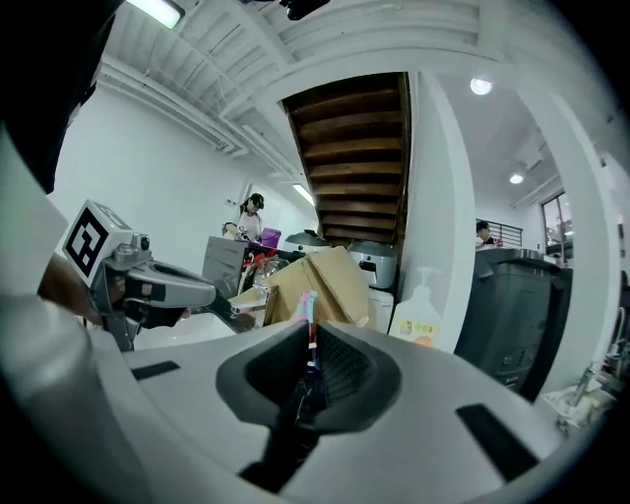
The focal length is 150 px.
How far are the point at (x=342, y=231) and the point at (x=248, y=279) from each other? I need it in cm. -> ~203.2 centimetres
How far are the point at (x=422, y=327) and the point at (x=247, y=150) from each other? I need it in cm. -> ~272.6 centimetres
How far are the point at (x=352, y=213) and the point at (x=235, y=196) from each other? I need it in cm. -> ~207.9 centimetres
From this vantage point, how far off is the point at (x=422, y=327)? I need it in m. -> ~0.232 metres
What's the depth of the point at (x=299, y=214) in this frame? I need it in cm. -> ~416.8 centimetres
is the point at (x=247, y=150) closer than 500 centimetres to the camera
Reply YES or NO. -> YES
